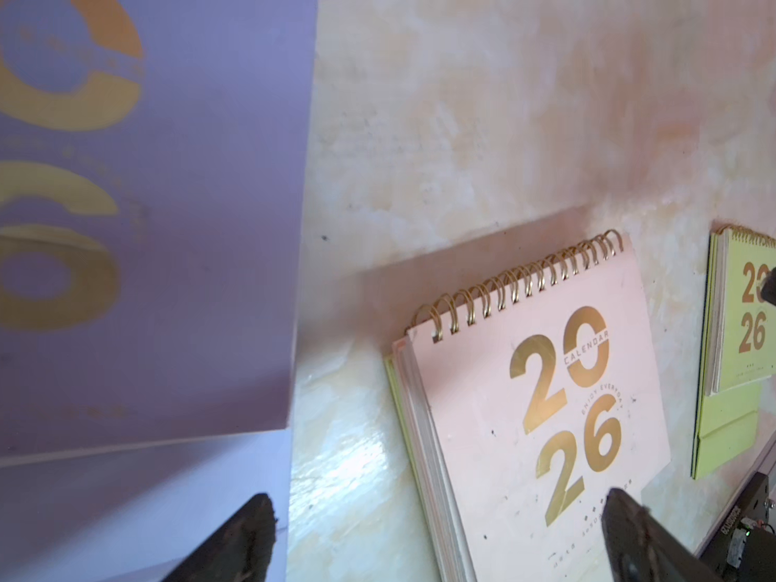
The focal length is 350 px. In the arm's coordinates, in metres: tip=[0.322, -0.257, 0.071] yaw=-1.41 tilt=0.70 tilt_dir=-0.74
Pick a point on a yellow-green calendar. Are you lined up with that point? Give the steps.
Yellow-green calendar: at (397, 389)
Spot straight below the gripper: (356, 433)
Gap right in the image ≈ 0.016 m
Gap up in the image ≈ 0.016 m
Image right, in the arm's axes = (cos(yaw), sin(yaw)) = (cos(-1.41), sin(-1.41)) = (0.160, -0.987)
Image up, in the arm's axes = (-sin(yaw), cos(yaw)) = (0.987, 0.160)
Move = gap right · image right + gap up · image up = 0.016 · (0.160, -0.987) + 0.016 · (0.987, 0.160) = (0.018, -0.013) m
Goal = tip + move = (0.322, -0.257) + (0.018, -0.013) = (0.340, -0.270) m
Distance to move = √(0.018² + (-0.013)²) = 0.022 m
Lined up (within 0.02 m)? 0.022 ≥ 0.02, so no
